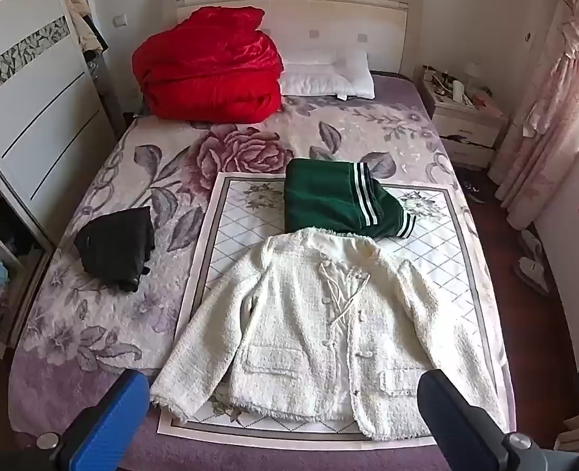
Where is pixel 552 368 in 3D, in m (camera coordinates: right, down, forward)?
(1.299, 0.593, 1.092)

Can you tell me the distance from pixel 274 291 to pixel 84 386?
0.578 meters

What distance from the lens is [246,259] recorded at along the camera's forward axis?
0.886 m

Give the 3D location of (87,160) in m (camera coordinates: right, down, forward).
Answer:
(-1.311, -0.530, 1.792)

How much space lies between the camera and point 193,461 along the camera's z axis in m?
0.562

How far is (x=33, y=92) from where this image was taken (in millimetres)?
1207

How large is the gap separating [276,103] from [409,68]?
98.0cm

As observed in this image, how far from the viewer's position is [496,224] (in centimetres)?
166.2

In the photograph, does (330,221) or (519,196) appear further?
(519,196)

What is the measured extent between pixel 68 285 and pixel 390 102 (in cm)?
162.4

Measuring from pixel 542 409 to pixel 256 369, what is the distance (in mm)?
1347

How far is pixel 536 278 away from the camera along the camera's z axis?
1.369 metres

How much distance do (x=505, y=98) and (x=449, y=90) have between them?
0.559 metres

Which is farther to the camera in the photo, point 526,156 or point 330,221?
point 526,156

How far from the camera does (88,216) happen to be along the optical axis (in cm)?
103.1

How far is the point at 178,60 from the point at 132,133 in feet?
1.335

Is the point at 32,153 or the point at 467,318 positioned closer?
the point at 467,318

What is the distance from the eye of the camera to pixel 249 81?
126.8cm

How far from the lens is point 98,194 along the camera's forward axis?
110.2 centimetres

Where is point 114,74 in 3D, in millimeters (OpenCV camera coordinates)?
(-1247, -1222, 1907)

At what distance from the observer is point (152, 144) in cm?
129.1
